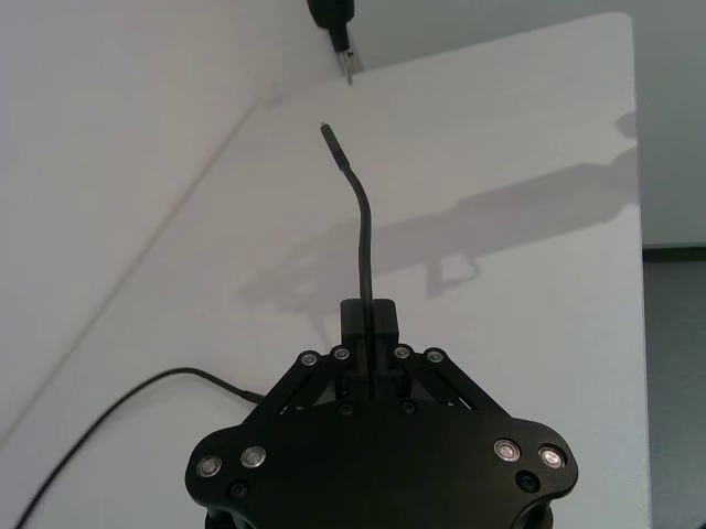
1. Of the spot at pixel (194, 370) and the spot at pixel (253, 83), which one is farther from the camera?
spot at pixel (253, 83)
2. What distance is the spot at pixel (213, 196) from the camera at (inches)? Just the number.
24.4
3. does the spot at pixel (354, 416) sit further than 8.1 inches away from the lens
no
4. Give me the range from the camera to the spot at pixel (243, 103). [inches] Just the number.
31.2
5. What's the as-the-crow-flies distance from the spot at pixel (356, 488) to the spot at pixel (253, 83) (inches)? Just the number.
33.7
